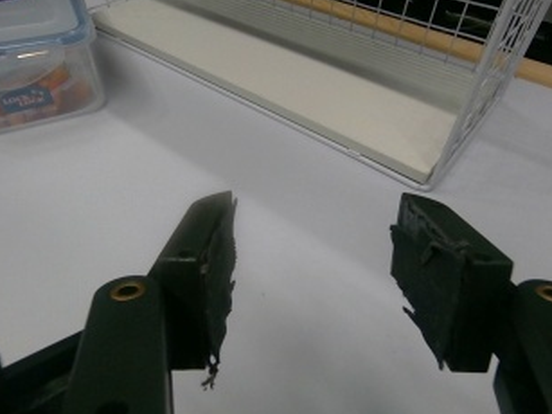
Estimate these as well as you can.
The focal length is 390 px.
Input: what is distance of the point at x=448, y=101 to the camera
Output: 32.2 centimeters.
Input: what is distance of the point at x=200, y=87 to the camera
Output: 35.5 centimeters.
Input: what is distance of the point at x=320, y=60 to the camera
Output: 36.4 centimeters.
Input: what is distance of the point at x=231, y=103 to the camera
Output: 33.8 centimeters.
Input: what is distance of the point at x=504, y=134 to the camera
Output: 31.7 centimeters.
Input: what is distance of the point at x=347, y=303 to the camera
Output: 21.4 centimeters.
